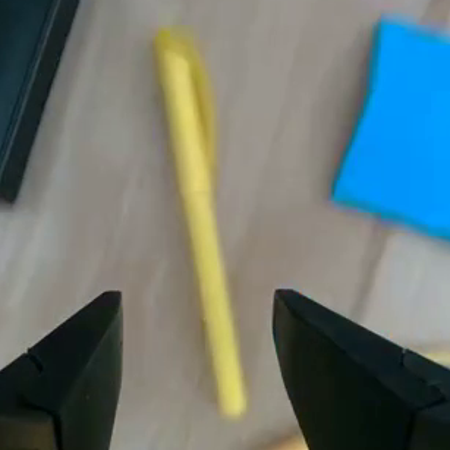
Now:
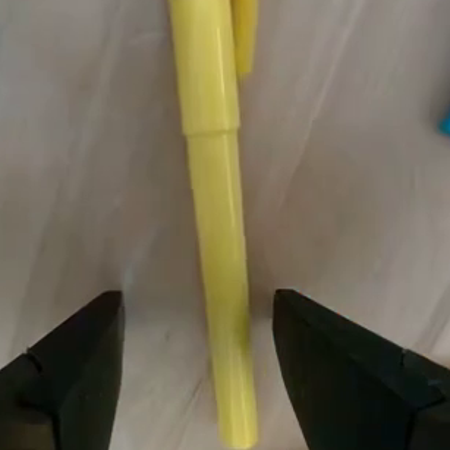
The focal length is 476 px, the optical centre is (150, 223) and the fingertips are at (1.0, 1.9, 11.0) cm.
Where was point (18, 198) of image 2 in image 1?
[80, 251]
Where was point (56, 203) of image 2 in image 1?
[104, 256]
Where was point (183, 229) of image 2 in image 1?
[178, 268]
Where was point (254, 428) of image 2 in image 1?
[238, 402]
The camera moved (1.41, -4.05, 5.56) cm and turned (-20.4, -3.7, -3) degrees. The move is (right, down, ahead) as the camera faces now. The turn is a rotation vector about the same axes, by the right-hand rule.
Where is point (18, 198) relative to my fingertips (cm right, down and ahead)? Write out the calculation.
Match in image 1: (80, 251)
Lens distortion: small
Without the rotation = (80, 251) rotated by (20.4, 3.7, 3) degrees = (112, 75)
Disparity in y = 75 - 198 = -123 px
Pixels from centre = 75 - 223 = -148 px
Depth = (focal length · move down - pixels from centre · move ahead) / disparity = (476 · (-4.05) - (-148) · 5.56) / (-123) = (-1927.8 - (-822.88)) / (-123) = -1104.92 / (-123) = 9.0 cm
Right of the camera = (x - centre x) · depth / focal length = (18 - 150) · 9.0 / 476 = -2.5 cm
Down from the camera = (y - centre y) · depth / focal length = (198 - 223) · 9.0 / 476 = -0.5 cm
Offset = (right, down, depth) - fingertips = (-2.5, -0.5, 9.0) - (1.0, 1.9, 11.0) = (-3.5, -2.4, -2.0) cm
Would closing now pinch that exact spot? no
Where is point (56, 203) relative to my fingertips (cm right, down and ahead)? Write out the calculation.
Match in image 1: (104, 256)
Lens distortion: small
Without the rotation = (104, 256) rotated by (20.4, 3.7, 3) degrees = (137, 81)
Disparity in y = 81 - 203 = -122 px
Pixels from centre = 81 - 223 = -142 px
Depth = (focal length · move down - pixels from centre · move ahead) / disparity = (476 · (-4.05) - (-142) · 5.56) / (-122) = (-1927.8 - (-789.52)) / (-122) = -1138.28 / (-122) = 9.3 cm
Right of the camera = (x - centre x) · depth / focal length = (56 - 150) · 9.3 / 476 = -1.8 cm
Down from the camera = (y - centre y) · depth / focal length = (203 - 223) · 9.3 / 476 = -0.4 cm
Offset = (right, down, depth) - fingertips = (-1.8, -0.4, 9.3) - (1.0, 1.9, 11.0) = (-2.8, -2.3, -1.7) cm
Would closing now pinch that exact spot? no
